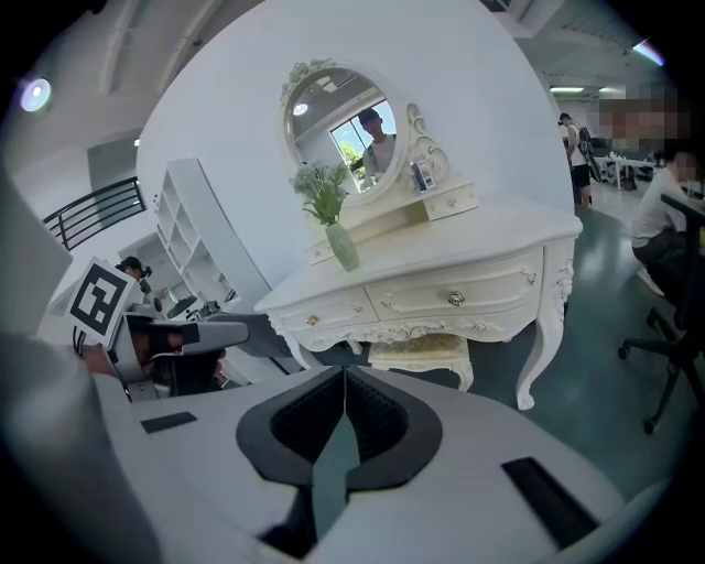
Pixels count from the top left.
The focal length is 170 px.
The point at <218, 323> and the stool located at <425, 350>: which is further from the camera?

the stool located at <425, 350>

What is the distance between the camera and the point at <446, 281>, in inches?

around 12.0in

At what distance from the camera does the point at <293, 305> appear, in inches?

around 20.0in

